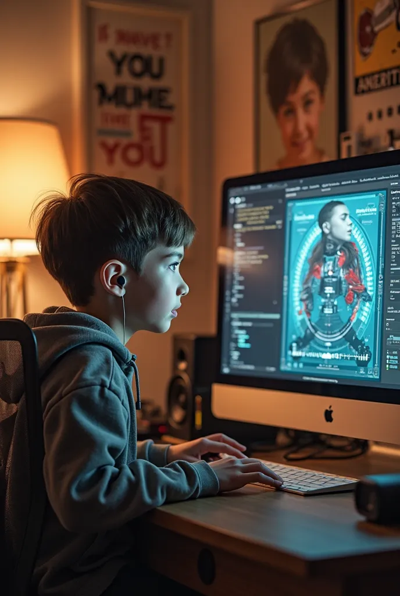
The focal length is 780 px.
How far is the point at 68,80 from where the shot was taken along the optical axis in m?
2.46

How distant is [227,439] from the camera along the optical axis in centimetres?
151

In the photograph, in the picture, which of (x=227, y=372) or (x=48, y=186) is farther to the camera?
(x=48, y=186)

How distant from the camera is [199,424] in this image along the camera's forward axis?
1.92 metres

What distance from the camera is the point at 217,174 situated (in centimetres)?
264

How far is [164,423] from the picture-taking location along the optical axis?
2068 millimetres

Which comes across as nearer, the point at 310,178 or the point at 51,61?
the point at 310,178

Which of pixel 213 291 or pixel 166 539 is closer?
pixel 166 539

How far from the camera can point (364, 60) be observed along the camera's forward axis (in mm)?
2000

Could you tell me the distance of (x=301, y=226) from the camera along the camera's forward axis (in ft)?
5.18

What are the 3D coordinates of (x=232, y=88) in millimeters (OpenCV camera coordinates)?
(109, -693, 2574)

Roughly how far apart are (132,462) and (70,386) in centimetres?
15

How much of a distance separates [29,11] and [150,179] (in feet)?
2.08

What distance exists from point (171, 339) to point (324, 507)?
1.47 metres

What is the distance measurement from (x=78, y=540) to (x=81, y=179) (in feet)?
2.13

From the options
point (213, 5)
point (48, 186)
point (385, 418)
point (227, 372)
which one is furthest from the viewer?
point (213, 5)

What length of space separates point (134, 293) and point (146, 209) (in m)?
0.15

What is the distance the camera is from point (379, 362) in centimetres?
140

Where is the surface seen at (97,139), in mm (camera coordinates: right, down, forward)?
(-325, -503, 2482)

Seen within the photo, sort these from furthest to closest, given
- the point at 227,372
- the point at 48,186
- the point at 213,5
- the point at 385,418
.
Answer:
the point at 213,5 > the point at 48,186 > the point at 227,372 > the point at 385,418

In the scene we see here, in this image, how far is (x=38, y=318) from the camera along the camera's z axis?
51.8 inches

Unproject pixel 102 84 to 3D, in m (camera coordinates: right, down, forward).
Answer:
(-0.31, -0.68, 2.49)

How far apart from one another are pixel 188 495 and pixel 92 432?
19 centimetres
